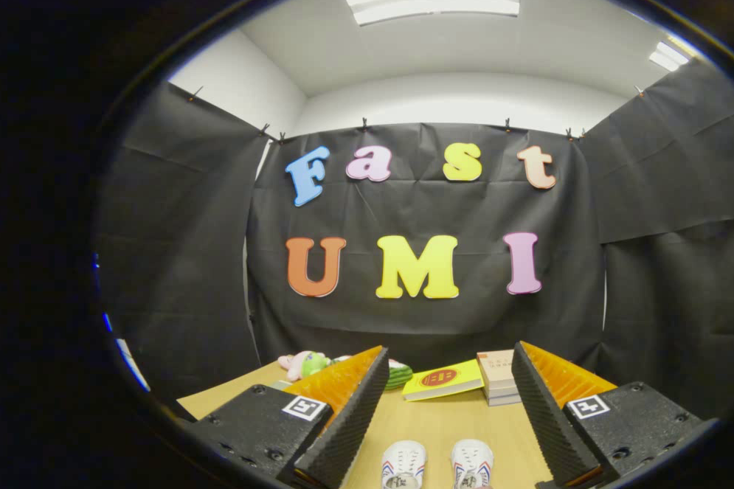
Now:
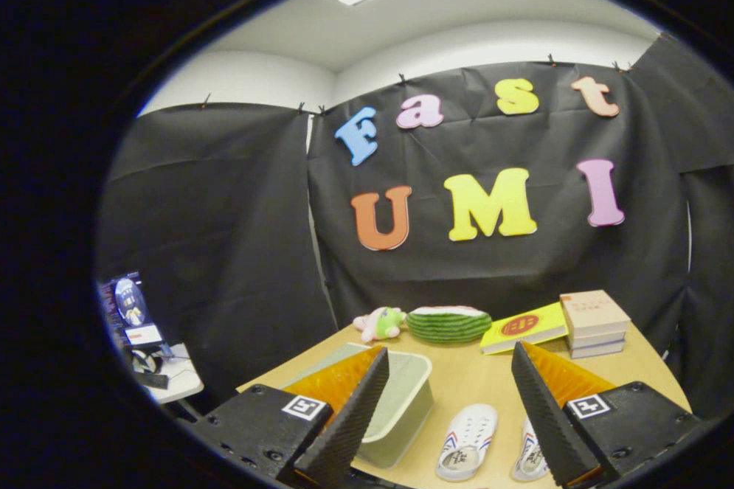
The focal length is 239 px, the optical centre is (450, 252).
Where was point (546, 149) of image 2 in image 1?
[478, 219]
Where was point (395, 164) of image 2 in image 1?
[334, 214]
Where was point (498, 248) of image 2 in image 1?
[421, 309]
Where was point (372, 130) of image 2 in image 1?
[321, 173]
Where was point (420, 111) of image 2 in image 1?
[370, 163]
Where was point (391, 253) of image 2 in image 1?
[318, 300]
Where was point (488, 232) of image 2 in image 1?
[413, 293]
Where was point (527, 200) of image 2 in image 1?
[453, 267]
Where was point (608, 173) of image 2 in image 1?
[531, 246]
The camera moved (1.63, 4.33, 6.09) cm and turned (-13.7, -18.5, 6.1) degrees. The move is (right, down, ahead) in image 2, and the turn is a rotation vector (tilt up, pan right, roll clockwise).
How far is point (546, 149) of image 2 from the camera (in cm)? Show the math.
In image 1: (478, 219)
Lens distortion: too large to triangulate
Depth by eye ≈ 79.9 cm
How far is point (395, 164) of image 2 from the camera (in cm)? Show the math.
In image 1: (334, 214)
Lens distortion: too large to triangulate
Depth by eye ≈ 98.7 cm
